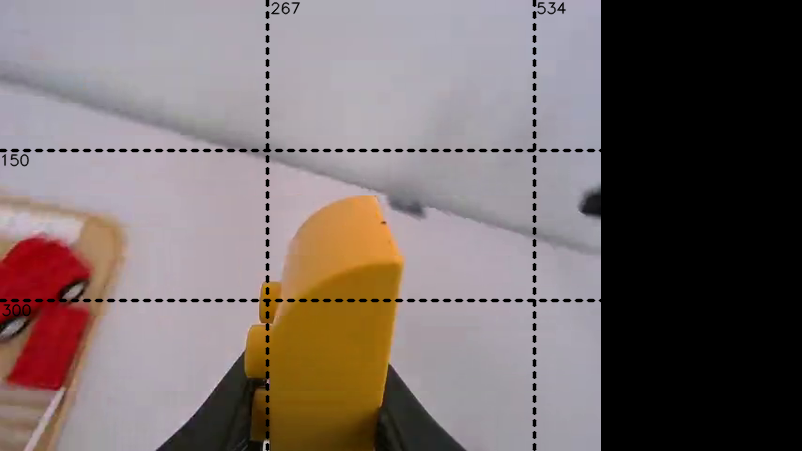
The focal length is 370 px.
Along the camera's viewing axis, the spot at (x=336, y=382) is 0.069m out.
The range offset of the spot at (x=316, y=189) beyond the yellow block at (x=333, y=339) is 0.462m.
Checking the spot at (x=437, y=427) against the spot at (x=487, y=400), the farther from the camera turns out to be the spot at (x=487, y=400).
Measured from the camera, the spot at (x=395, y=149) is 0.547m away.
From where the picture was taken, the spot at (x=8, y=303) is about 0.269m away.
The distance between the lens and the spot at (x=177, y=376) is 0.314m.
